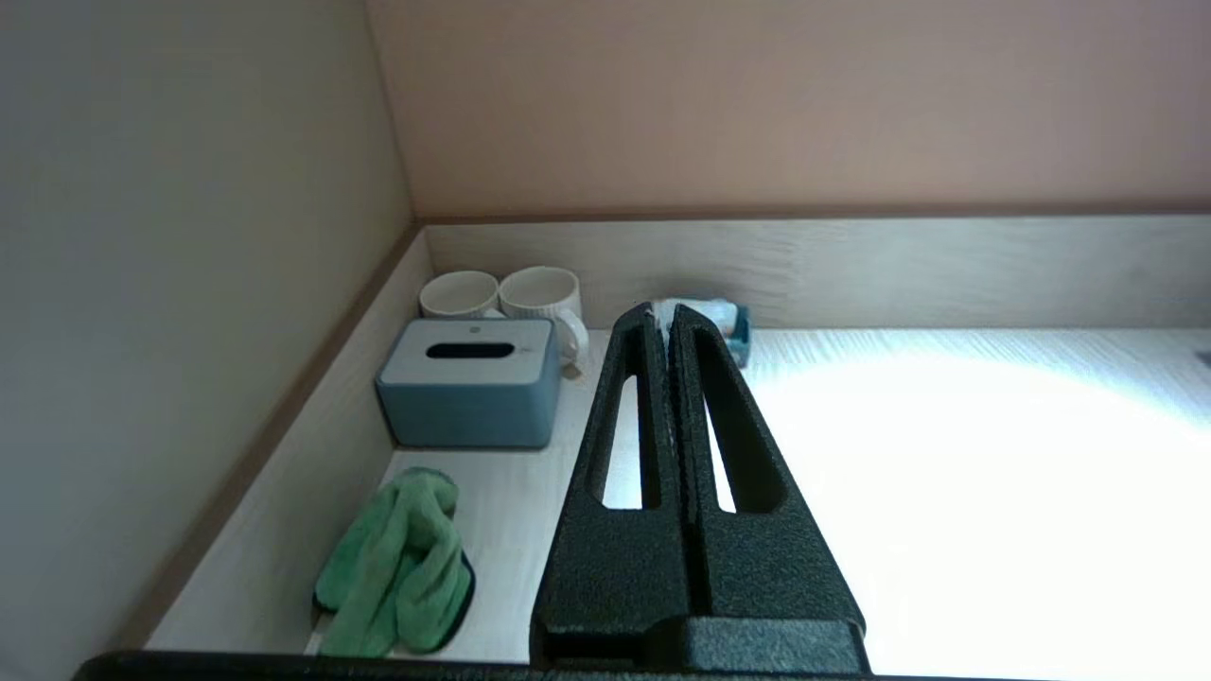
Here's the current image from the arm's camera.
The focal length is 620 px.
1. Estimate the green fluffy cloth's real width, not how big it looks in the image. No need to be exact. Say it as you would aloud.
eleven centimetres
2. Can you see whether the tissue box at pixel 468,376 or the green fluffy cloth is farther from the camera?
the tissue box
3. Find the distance between the tissue box at pixel 468,376 and the green fluffy cloth at pixel 393,584. No need to be exact. Say it as you would aloud.
nineteen centimetres
